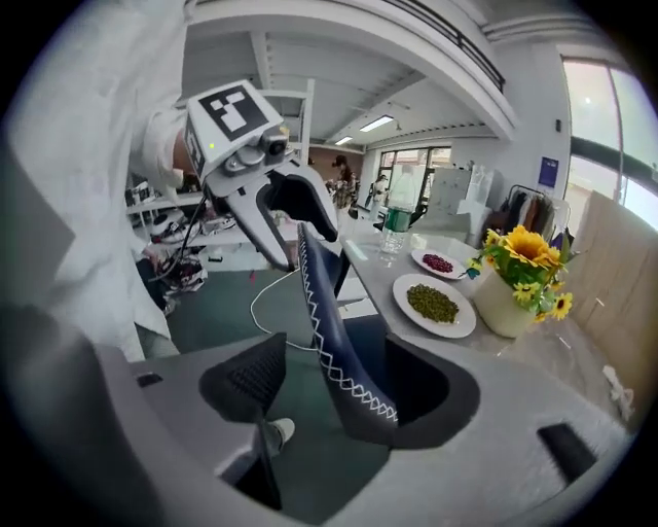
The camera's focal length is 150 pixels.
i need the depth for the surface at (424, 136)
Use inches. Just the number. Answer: 125.9
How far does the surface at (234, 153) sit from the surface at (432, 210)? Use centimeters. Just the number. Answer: 382.5
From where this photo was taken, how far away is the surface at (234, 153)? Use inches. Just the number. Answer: 4.5
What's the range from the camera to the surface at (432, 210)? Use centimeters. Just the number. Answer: 299.7
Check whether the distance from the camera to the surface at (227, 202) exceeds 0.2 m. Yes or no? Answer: no
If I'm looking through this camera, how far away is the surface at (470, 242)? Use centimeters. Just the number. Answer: 219.4
